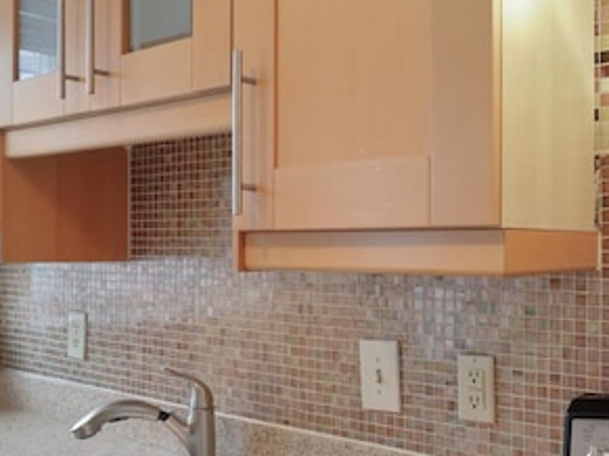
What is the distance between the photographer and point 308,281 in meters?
1.48

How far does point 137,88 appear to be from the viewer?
4.26ft

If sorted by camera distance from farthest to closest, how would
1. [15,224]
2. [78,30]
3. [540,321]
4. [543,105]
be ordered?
1. [15,224]
2. [78,30]
3. [540,321]
4. [543,105]

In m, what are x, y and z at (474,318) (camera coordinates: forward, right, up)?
(1.22, 0.28, -0.15)

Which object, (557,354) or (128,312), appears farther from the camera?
(128,312)

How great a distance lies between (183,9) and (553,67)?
1.95 ft

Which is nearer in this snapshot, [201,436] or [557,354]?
[557,354]

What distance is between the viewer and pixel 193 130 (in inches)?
48.9

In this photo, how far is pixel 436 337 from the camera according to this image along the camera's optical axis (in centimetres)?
127

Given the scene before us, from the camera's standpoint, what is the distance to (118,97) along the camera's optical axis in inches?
52.6

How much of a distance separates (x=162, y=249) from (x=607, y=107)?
107 cm

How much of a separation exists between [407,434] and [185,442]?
19.4 inches

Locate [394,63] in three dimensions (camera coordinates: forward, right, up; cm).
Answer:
(95, 11, 20)

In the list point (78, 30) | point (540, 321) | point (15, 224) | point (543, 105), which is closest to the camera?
point (543, 105)

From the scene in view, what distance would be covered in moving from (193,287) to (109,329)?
341 mm

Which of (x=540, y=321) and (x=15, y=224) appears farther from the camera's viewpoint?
(x=15, y=224)

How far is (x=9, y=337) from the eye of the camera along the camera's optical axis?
7.50 feet

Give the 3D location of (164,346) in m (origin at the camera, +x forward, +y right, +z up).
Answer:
(1.78, -0.32, -0.28)

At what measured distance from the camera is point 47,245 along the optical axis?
1741 mm

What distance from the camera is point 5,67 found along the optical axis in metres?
1.61

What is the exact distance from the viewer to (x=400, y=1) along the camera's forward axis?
3.12 feet

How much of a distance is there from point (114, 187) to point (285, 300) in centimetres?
59

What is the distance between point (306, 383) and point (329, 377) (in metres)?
0.06
